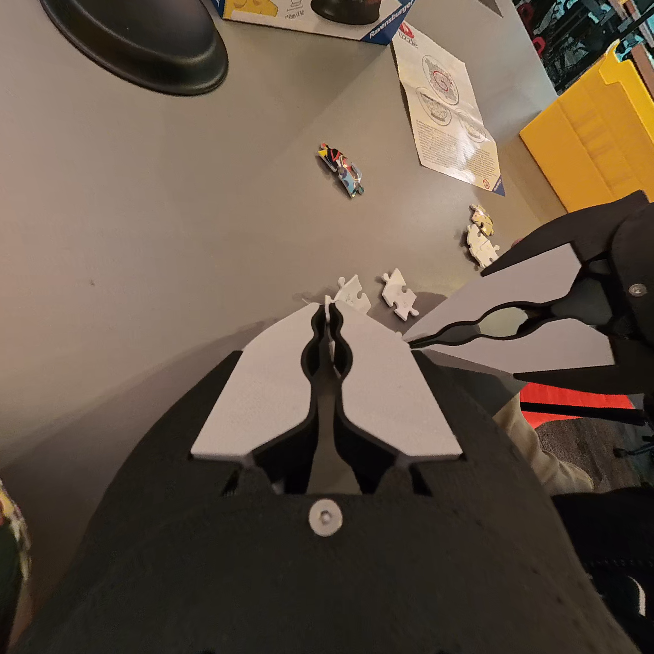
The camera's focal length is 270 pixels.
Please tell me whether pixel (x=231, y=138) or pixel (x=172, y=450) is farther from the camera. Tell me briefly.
It's pixel (x=231, y=138).
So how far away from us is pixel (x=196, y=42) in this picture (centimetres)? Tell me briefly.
Its depth is about 16.0cm.
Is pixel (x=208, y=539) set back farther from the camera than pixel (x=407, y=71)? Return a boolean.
false
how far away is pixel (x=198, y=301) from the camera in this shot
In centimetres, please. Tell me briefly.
I'd say 13.7cm.
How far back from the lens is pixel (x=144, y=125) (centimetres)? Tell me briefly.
Approximately 14.6cm.
